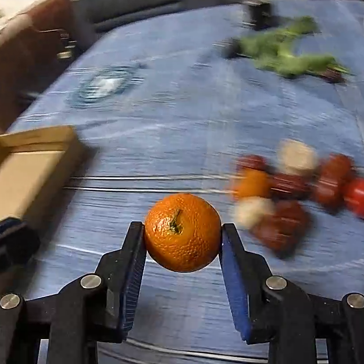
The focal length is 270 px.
Does the tangerine at 183,238 measure less than 2.6 inches from side to side?
=> Yes
Depth reading at the tangerine at 183,238, in inches?
=> About 4.2 inches
